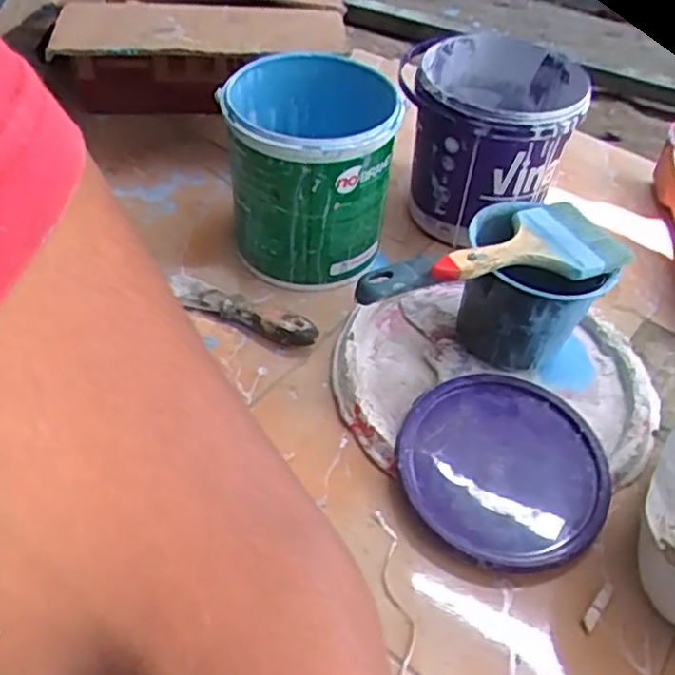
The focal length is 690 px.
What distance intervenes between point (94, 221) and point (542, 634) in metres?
0.515

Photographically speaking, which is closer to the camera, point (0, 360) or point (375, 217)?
point (0, 360)

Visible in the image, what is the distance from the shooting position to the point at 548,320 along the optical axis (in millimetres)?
629

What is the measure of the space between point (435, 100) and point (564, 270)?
256mm

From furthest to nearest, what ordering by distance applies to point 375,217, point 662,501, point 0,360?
1. point 375,217
2. point 662,501
3. point 0,360

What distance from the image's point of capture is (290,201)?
0.698 metres

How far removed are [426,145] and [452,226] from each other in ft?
0.325

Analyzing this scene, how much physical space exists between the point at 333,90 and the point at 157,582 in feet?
2.475

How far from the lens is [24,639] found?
11.8 cm

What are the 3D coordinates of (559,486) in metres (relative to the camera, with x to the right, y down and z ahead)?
(0.193, 0.129, 0.599)

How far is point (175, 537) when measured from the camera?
5.23 inches

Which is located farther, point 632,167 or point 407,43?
point 407,43

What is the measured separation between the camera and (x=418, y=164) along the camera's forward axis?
830mm

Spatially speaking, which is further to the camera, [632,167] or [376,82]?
[632,167]

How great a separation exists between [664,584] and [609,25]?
1.077m

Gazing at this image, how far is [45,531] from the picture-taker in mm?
117

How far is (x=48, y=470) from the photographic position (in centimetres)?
11.8

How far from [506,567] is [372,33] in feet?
3.582

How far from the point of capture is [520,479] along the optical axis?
1.977 ft

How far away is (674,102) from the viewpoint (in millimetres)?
1045

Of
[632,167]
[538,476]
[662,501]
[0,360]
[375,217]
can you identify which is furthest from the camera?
[632,167]

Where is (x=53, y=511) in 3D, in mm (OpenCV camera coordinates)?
(-48, 30, 118)

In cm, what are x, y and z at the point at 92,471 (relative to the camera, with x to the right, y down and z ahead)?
(-4.4, 2.4, 12.3)
